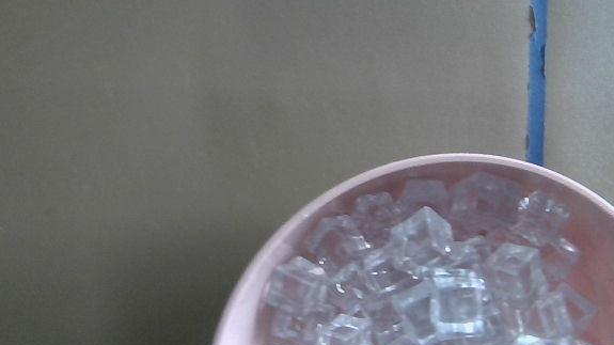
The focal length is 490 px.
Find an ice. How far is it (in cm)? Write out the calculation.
Location: (295, 292)
Edges: (272, 277), (325, 293)
Size in the image = √((325 − 272)² + (293 − 277)²) = 55 px
Physical size ≈ 2.8 cm
Depth = focal length × physical size / size in the image = 490 × 2.8 / 55 = 24.9 cm
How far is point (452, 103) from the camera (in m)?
0.298
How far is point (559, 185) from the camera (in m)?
0.202
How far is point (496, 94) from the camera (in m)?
0.299
